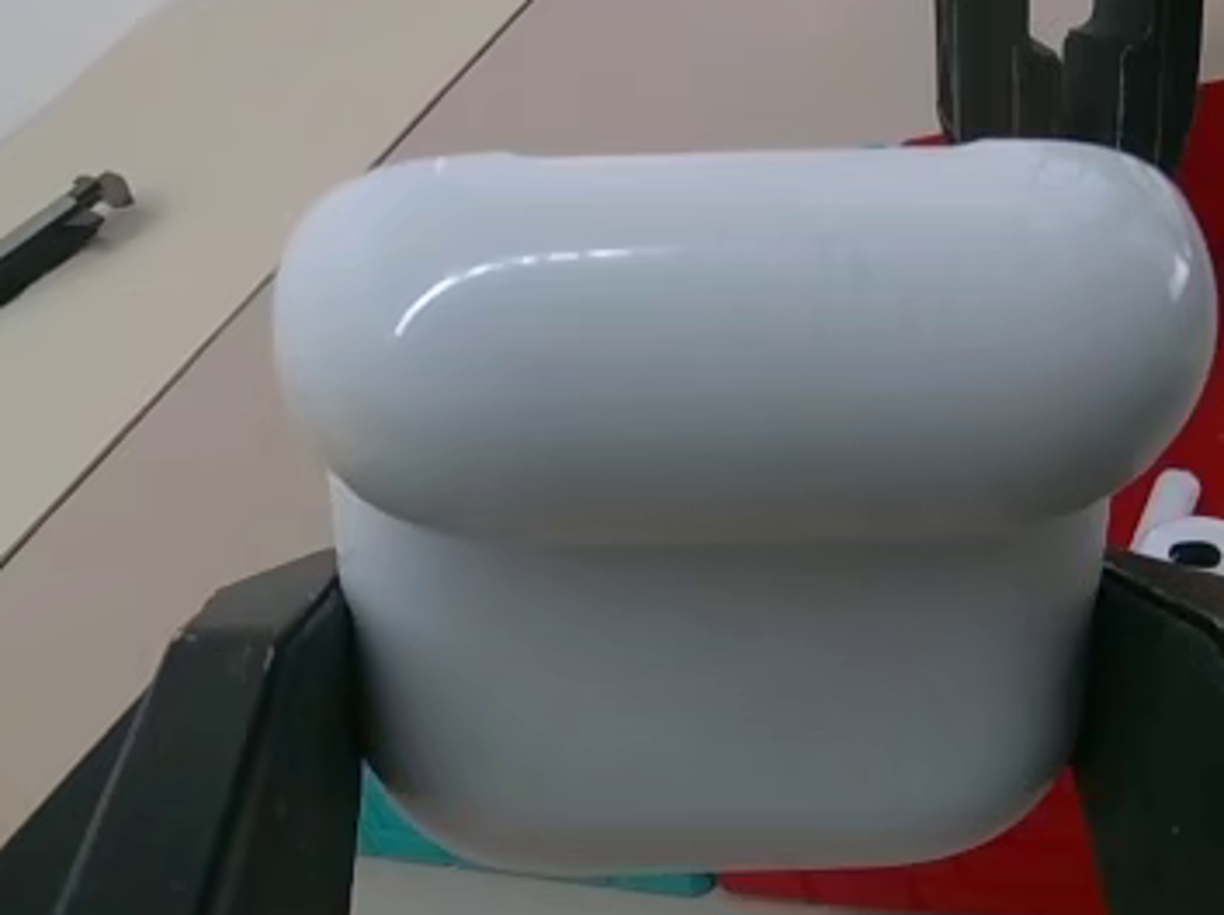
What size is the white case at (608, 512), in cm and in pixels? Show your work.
Actual span: about 4.7 cm
Endpoints: (335, 519), (1108, 502)
Apparent span = sqrt((1108 - 335)^2 + (519 - 502)^2) = 773 px
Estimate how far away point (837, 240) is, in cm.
7.4
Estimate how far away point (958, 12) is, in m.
0.213
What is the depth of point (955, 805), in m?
0.090
